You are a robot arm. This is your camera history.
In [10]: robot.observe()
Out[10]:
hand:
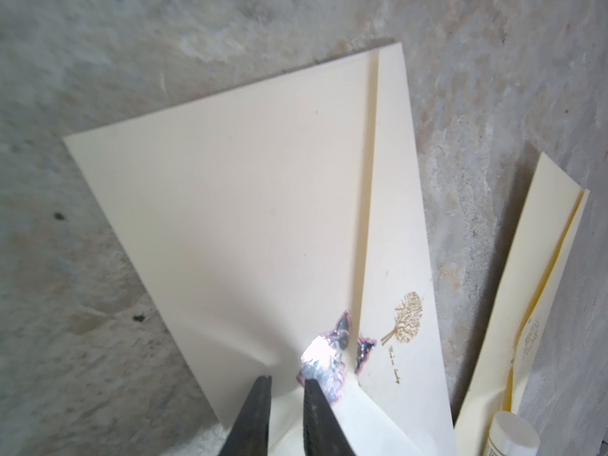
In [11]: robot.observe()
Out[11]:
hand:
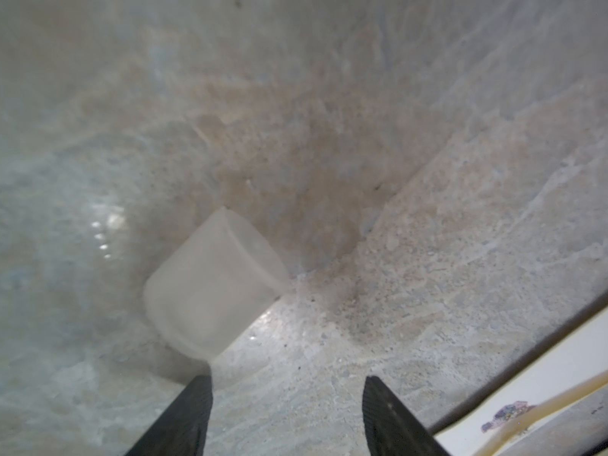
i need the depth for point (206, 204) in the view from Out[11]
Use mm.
67 mm

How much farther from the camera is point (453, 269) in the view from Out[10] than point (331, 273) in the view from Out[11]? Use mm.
56 mm

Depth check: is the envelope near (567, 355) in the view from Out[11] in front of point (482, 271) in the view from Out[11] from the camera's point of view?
No

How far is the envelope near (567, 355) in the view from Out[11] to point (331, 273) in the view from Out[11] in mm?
178 mm

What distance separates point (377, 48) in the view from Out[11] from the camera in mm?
65 mm

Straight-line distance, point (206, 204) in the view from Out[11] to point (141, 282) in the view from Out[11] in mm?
29 mm

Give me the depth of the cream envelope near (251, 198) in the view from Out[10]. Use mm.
82 mm

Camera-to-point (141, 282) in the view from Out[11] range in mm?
71 mm

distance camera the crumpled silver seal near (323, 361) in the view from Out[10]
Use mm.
106 mm

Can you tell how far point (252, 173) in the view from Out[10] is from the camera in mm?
81 mm

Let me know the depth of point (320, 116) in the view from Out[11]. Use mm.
68 mm

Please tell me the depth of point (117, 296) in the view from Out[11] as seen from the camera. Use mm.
70 mm

